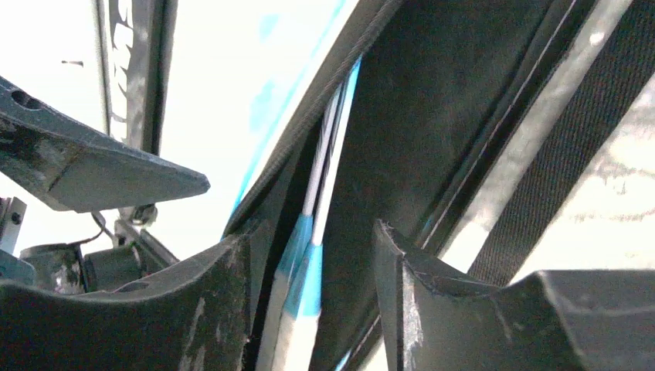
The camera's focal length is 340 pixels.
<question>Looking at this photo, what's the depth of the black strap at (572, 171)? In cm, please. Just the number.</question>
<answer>14.0</answer>
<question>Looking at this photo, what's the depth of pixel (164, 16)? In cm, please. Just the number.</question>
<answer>35.4</answer>
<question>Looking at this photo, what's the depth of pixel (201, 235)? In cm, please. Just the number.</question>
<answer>36.0</answer>
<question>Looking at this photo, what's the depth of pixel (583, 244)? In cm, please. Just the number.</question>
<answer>14.0</answer>
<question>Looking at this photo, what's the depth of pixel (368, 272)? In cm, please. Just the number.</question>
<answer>21.5</answer>
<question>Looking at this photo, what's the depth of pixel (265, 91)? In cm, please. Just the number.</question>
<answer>26.6</answer>
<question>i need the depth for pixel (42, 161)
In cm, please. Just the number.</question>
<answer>14.1</answer>
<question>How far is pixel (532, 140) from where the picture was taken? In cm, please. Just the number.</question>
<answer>14.8</answer>
